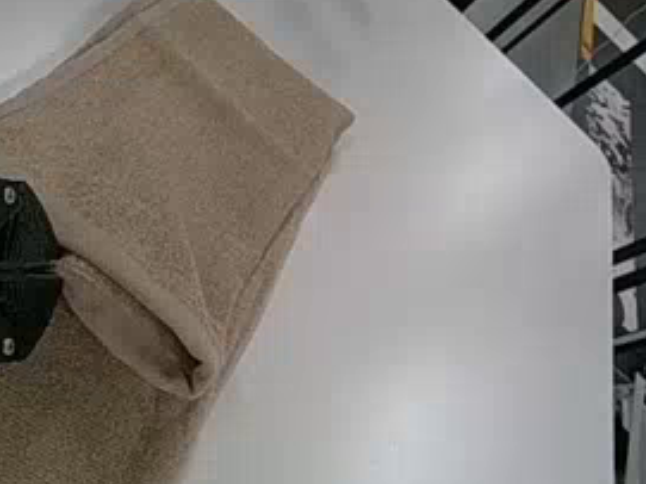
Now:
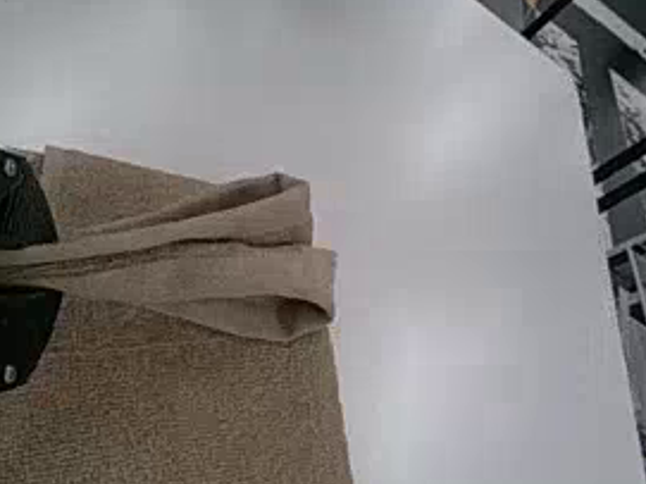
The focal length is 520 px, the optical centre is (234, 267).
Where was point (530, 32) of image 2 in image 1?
[578, 90]
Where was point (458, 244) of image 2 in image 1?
[428, 361]
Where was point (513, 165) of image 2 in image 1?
[518, 262]
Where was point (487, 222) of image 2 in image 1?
[471, 334]
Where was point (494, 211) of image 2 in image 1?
[483, 319]
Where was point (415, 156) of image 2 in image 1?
[397, 243]
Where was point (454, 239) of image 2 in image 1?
[423, 355]
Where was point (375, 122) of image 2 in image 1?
[354, 197]
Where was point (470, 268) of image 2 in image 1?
[437, 394]
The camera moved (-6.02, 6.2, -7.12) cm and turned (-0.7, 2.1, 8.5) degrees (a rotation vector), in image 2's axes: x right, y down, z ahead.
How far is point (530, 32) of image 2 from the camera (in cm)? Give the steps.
Same point in image 1: (578, 90)
Lens distortion: small
Without the rotation = (578, 90) rotated by (0.7, -2.1, -8.5) degrees = (523, 40)
Parallax in y = 40 - 32 = 8 px, too small to triangulate
Estimated depth ≈ 169.4 cm
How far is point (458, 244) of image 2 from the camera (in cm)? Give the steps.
Same point in image 1: (428, 361)
Lens distortion: small
Without the rotation = (428, 361) rotated by (0.7, -2.1, -8.5) degrees = (417, 325)
Parallax in y = 325 - 244 = 81 px
Pixels from centre = 325 - 267 = 58 px
Depth = (focal length · move down - pixels from centre · move ahead) / parallax = (520 · 6.2 - 58 · (-7.12)) / 81 = (3224 - (-412.96)) / 81 = 3636.96 / 81 = 44.9 cm
